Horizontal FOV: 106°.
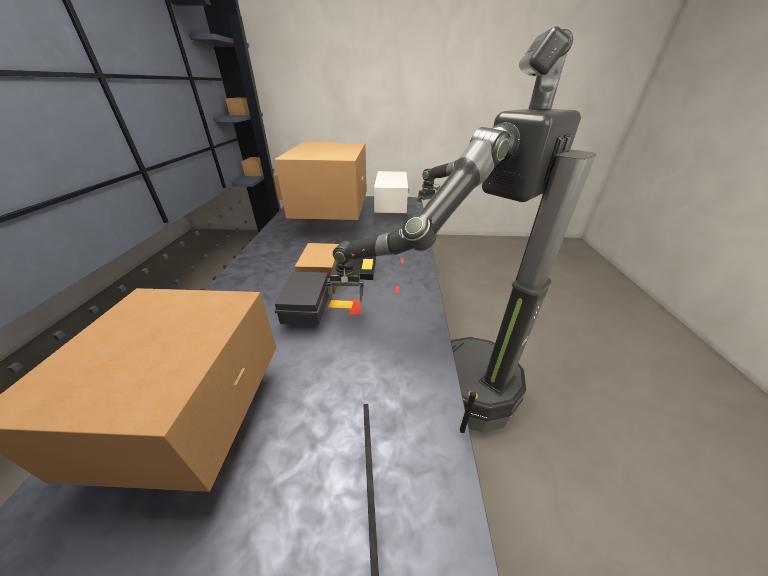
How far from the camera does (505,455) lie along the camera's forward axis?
5.021ft

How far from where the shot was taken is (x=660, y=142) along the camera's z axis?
2.650 meters

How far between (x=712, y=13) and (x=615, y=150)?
3.615ft

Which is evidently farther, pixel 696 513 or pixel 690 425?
pixel 690 425

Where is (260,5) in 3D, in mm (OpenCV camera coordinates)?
(-1108, -2535, 2589)

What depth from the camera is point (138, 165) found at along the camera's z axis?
5.324ft

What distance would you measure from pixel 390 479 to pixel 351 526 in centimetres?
12.4

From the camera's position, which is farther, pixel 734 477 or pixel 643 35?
pixel 643 35

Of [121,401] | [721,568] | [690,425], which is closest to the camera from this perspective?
[121,401]

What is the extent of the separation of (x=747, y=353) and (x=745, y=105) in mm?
1718

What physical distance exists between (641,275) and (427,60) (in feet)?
9.630

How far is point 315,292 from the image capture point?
109.6cm

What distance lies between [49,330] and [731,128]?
17.621ft

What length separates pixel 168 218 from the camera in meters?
1.857

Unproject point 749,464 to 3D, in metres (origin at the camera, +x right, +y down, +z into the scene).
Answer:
(1.904, 0.919, 1.502)

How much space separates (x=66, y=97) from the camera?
1265mm

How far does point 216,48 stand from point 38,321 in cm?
259.7

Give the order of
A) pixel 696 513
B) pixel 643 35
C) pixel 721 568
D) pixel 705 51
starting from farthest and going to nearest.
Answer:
pixel 643 35
pixel 705 51
pixel 696 513
pixel 721 568

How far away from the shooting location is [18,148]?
1110 millimetres

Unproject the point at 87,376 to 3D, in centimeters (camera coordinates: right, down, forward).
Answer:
(-57.7, 17.2, 56.2)

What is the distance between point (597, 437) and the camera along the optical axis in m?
1.612

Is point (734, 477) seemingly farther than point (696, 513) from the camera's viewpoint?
Yes

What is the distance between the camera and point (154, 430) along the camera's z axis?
18.72 inches
